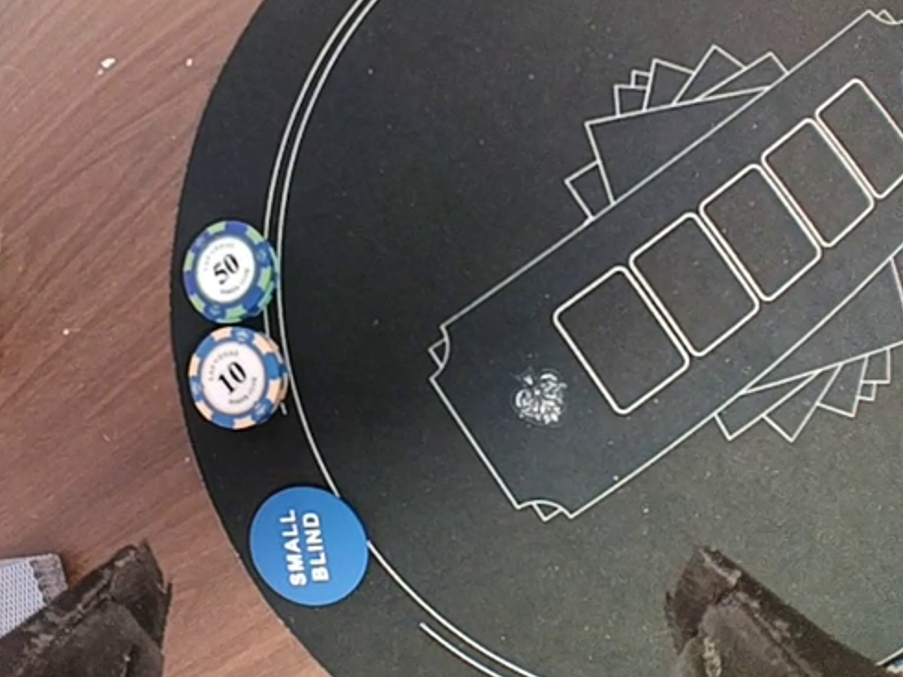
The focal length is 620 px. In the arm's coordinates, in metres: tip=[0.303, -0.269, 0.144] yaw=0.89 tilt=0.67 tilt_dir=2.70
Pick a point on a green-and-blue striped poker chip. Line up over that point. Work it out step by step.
Green-and-blue striped poker chip: pixel (229, 270)
Going straight down, the gripper lands at: (483, 493)
Offset right in the picture ≈ -0.099 m
Offset up in the picture ≈ 0.084 m
Picture right, in the arm's axes = (cos(yaw), sin(yaw)) = (cos(0.89), sin(0.89)) = (0.629, 0.777)
Picture up, in the arm's axes = (-sin(yaw), cos(yaw)) = (-0.777, 0.629)
Move = offset right × picture right + offset up × picture up = -0.099 × (0.629, 0.777) + 0.084 × (-0.777, 0.629) = (-0.128, -0.024) m
Target = tip + move = (0.303, -0.269) + (-0.128, -0.024) = (0.175, -0.293) m
Length of the move = √((-0.128)² + (-0.024)²) = 0.130 m
Lined up to begin with (within 0.02 m)? 0.130 ≥ 0.02, so no
